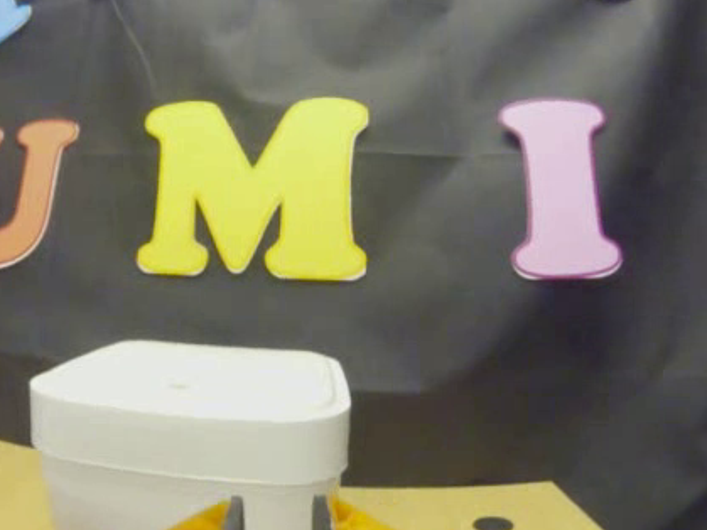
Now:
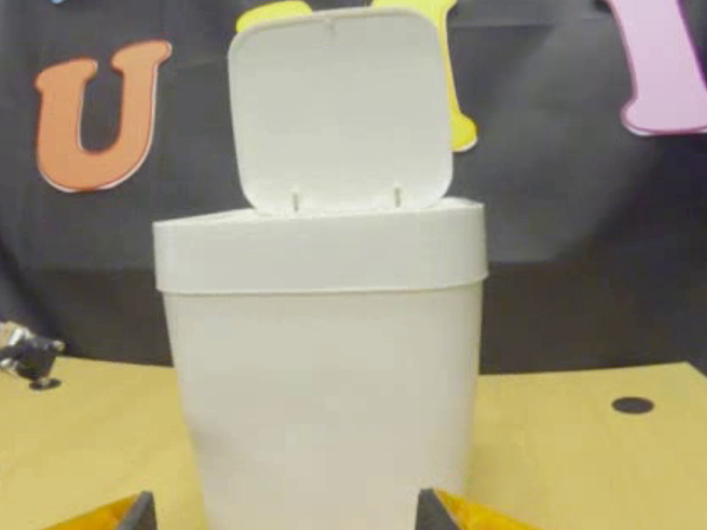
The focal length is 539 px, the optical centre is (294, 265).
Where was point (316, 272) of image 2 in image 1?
[181, 462]
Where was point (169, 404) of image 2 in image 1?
[39, 502]
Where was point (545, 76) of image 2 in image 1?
[444, 211]
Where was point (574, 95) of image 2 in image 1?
[469, 232]
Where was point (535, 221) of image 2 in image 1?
[415, 354]
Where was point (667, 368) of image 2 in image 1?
[530, 488]
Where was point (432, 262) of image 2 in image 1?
[292, 463]
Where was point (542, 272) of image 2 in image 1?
[415, 401]
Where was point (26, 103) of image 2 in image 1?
out of view
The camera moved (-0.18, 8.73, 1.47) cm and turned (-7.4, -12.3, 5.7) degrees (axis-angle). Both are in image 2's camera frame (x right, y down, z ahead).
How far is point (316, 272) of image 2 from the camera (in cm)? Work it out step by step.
In image 1: (181, 462)
Lens distortion: too large to triangulate
Estimated depth ≈ 29.1 cm
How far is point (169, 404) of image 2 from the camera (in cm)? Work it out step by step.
In image 1: (39, 502)
Lens distortion: too large to triangulate
Estimated depth ≈ 71.1 cm
